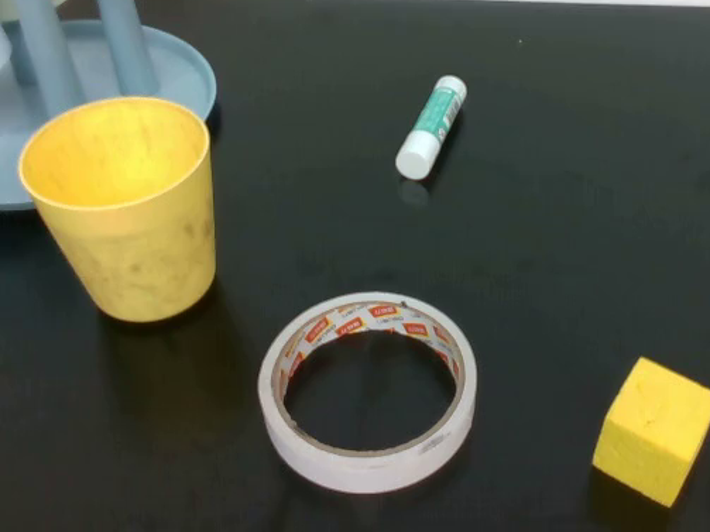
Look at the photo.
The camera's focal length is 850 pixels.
If the image were rotated 90 degrees clockwise, would the yellow cup be above or below the small yellow block @ (x=659, y=415)?
Above

From the camera's view, to catch the small yellow block @ (x=659, y=415) before it topples sideways into the yellow cup, put the support on its left or right side?
Left

If objects were handed over in order from the top of the image to the bottom, which of the yellow cup or the small yellow block @ (x=659, y=415) would be handed over last?
The small yellow block

Taking image rows numbered from the top, is the row of the yellow cup minus the row of the small yellow block @ (x=659, y=415) negative or positive?
Negative

